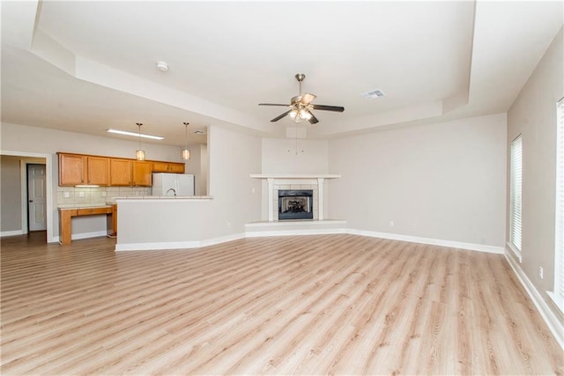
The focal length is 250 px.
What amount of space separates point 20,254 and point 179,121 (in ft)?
12.8

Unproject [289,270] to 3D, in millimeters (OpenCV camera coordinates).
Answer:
(110, 1218, 3619)

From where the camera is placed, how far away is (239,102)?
4.76 metres

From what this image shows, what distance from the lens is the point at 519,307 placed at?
8.15 feet

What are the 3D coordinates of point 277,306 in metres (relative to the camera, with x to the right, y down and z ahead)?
(-0.05, 1.21, 2.51)

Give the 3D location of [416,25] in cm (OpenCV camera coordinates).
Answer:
(137, -165, 250)

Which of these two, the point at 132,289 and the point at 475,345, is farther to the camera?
the point at 132,289

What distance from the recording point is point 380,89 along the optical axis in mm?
4105

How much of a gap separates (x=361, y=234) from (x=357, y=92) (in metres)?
3.59

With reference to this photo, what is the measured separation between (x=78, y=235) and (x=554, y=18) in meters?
8.89

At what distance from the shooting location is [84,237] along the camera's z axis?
20.7 ft

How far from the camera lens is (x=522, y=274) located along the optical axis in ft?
10.4

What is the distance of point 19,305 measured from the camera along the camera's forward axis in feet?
8.42

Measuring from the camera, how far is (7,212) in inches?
263

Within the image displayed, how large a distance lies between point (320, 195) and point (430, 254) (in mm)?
3076

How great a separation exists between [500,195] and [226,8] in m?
5.41

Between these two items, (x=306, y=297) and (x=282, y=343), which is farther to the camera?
(x=306, y=297)

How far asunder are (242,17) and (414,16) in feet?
5.42

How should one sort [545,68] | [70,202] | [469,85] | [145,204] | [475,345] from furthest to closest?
[70,202]
[145,204]
[469,85]
[545,68]
[475,345]

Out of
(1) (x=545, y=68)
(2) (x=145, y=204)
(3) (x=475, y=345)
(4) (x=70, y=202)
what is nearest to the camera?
(3) (x=475, y=345)

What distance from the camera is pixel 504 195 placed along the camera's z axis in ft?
14.8

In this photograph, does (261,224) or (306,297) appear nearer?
(306,297)

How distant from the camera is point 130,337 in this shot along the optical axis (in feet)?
6.54
